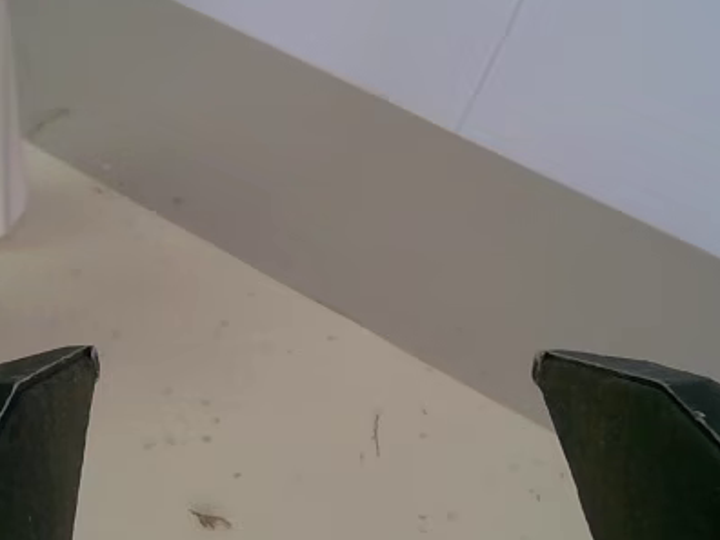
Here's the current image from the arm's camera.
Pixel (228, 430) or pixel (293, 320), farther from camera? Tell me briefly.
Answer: pixel (293, 320)
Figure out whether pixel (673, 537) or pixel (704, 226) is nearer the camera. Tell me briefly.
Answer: Pretty sure it's pixel (673, 537).
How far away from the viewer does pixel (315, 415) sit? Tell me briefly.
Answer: I'd say 40.8 cm.
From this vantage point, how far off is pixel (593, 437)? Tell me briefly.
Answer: Somewhere near 9.4 cm.
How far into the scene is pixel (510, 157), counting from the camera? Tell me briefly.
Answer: Approximately 80.2 cm.
